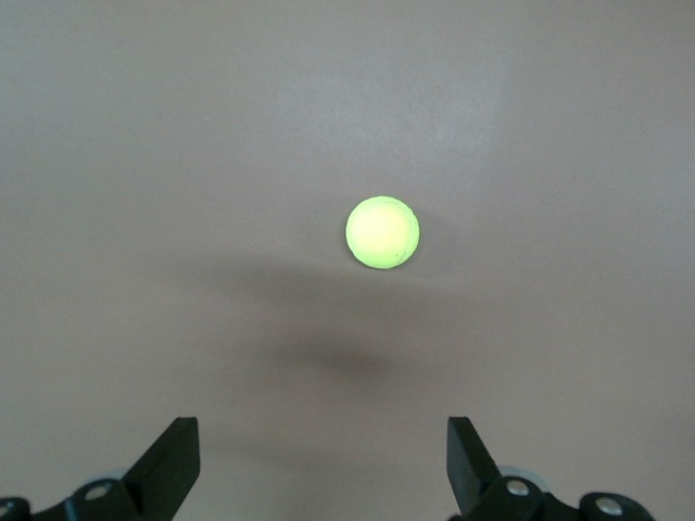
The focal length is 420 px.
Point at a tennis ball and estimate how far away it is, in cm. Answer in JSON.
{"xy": [382, 230], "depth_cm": 37.7}
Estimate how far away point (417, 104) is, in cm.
39.4
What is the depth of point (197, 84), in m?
0.397
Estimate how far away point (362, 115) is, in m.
0.397
